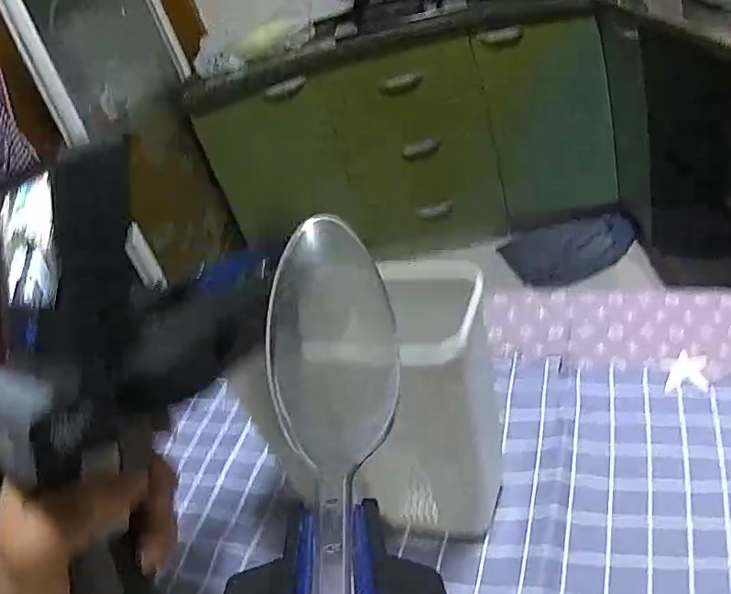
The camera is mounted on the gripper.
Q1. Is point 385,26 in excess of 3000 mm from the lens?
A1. no

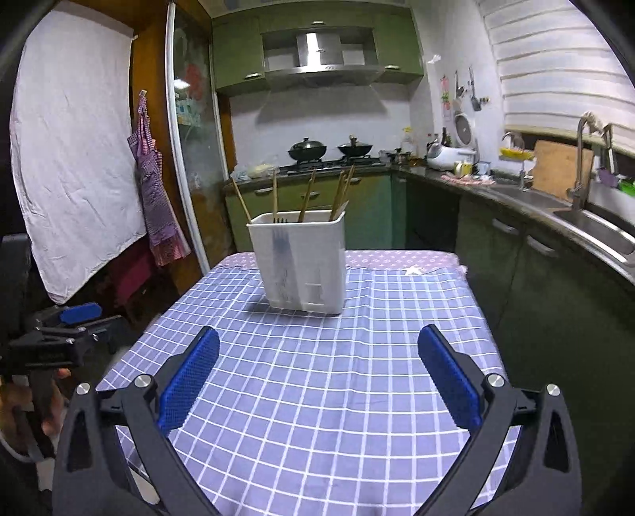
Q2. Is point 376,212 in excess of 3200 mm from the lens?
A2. no

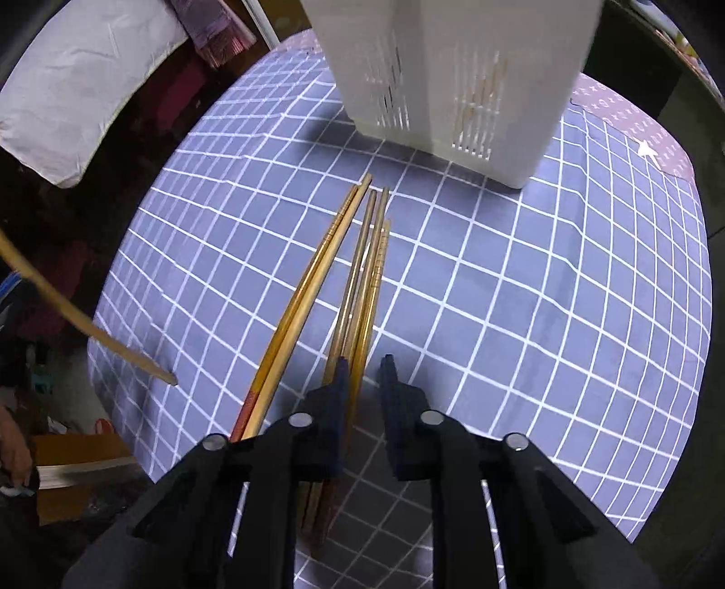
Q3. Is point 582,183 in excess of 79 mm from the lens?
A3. yes

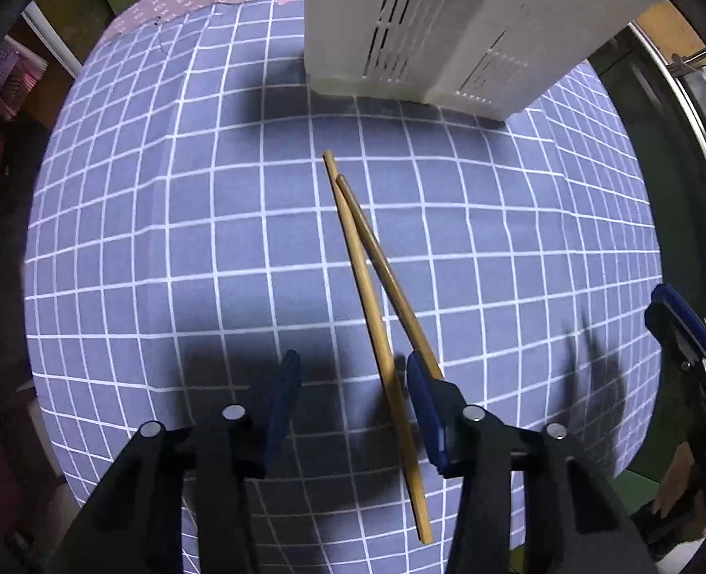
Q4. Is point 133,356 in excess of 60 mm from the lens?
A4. yes

